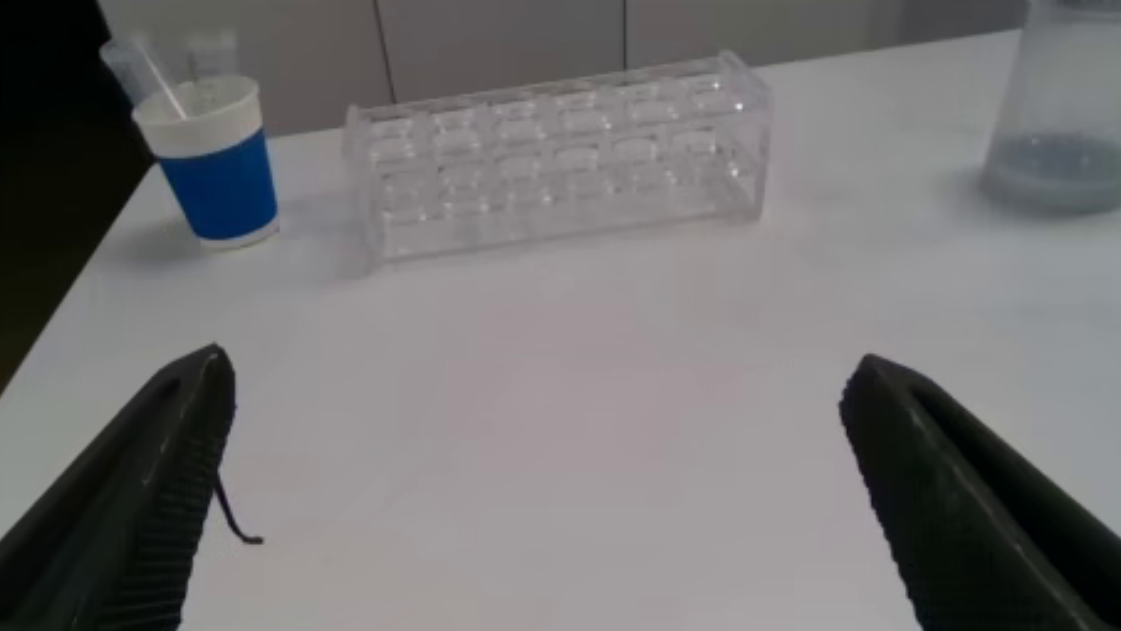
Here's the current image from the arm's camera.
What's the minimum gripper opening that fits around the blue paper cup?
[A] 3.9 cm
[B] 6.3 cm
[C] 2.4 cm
B
